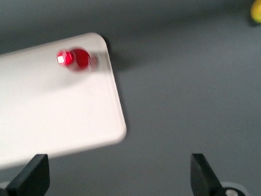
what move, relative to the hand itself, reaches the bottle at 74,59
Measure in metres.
0.099 m to the left; 0.044 m up; 0.301 m forward
